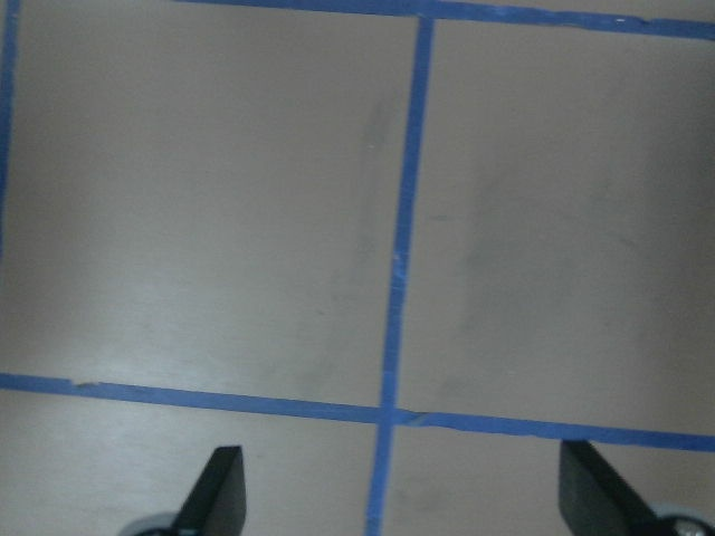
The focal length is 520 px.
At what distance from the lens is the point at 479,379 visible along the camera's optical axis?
31.4 centimetres

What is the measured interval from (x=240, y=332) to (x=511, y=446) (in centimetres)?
17.8

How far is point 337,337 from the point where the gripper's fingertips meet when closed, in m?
0.16

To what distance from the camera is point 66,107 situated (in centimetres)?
30.6

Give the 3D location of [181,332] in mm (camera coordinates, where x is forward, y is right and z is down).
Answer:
(314, -108, 39)

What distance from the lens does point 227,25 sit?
11.91 inches

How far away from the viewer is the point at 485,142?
305 mm

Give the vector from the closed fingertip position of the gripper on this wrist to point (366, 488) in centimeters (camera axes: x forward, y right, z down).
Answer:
(15.8, -0.7, 7.8)

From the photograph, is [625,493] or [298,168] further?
[298,168]

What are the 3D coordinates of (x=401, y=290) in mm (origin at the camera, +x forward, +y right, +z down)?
(311, 25, 14)

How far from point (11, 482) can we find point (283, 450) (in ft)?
0.56

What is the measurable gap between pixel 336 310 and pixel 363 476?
0.10 m

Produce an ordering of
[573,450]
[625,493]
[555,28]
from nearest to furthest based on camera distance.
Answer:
[625,493] < [573,450] < [555,28]

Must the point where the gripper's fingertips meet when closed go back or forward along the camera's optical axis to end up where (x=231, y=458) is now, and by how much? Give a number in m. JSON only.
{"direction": "back", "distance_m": 0.024}

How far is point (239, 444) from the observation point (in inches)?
12.51

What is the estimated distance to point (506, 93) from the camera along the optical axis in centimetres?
30.3

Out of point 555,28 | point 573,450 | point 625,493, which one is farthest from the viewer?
point 555,28

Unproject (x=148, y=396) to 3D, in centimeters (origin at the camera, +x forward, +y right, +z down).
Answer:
(31.6, -12.9, 7.8)

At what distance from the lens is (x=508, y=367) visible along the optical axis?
0.31 metres

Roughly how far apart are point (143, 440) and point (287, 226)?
15.9cm

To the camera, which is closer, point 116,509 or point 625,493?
point 625,493

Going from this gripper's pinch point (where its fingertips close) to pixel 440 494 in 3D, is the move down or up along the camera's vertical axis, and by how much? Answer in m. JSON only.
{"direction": "down", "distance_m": 0.081}

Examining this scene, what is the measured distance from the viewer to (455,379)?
31.4 cm

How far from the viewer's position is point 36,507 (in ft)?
1.05

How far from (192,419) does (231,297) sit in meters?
0.08

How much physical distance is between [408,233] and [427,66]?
0.321ft

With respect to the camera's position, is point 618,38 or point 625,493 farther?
point 618,38
